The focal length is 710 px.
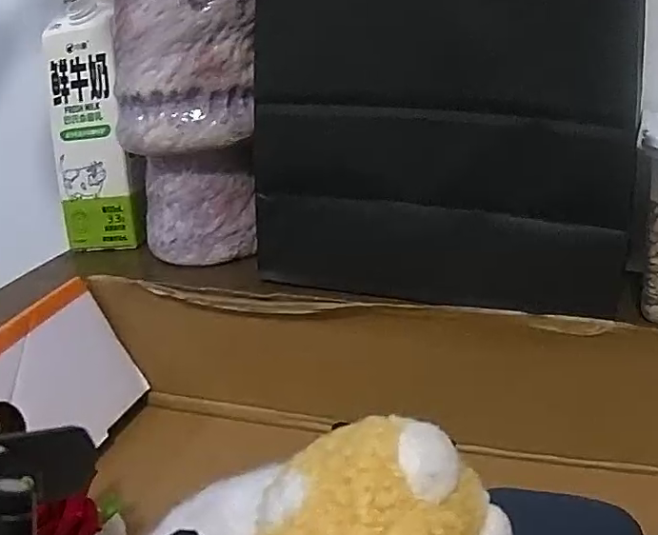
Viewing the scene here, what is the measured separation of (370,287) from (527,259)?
4.31 inches

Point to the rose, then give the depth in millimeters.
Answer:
(66,526), 225 millimeters

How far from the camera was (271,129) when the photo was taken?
1.570ft

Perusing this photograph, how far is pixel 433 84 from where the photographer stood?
424 millimetres

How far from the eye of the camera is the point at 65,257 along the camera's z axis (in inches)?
24.23

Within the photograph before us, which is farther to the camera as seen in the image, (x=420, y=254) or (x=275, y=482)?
(x=420, y=254)

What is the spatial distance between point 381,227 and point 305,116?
0.090m

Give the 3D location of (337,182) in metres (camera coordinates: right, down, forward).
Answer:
(0.005, -0.057, 0.470)

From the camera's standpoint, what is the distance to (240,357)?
33.3 cm

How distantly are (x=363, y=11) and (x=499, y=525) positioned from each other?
34.5 cm

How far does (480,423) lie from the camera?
0.299m

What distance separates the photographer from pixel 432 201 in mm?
446

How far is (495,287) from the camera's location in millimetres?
442

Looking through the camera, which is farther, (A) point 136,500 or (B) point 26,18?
(B) point 26,18

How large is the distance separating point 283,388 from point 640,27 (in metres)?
0.271

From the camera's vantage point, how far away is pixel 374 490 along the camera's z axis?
0.159 metres

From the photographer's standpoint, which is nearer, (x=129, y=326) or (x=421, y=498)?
(x=421, y=498)

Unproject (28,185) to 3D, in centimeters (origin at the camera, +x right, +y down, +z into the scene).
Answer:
(-35.7, -10.5, 78.4)
